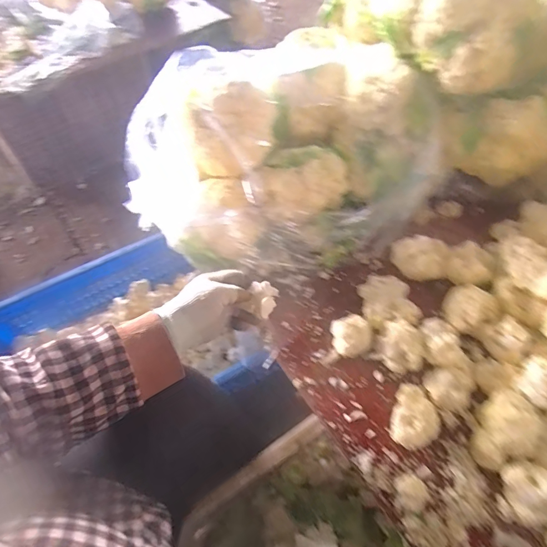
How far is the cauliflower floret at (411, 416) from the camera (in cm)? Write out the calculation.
Edges: (412, 384), (412, 450)
True size ≈ 8.3 cm
Apparent size = 450 − 384 = 66 px
Focal length ≈ 380 px
Distance from the camera = focal length × true size / apparent size = 380 × 8.3 / 66 = 47.8 cm
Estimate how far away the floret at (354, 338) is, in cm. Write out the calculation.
Edges: (351, 314), (351, 358)
True size ≈ 6.3 cm
Apparent size = 358 − 314 = 44 px
Distance from the camera = focal length × true size / apparent size = 380 × 6.3 / 44 = 54.4 cm
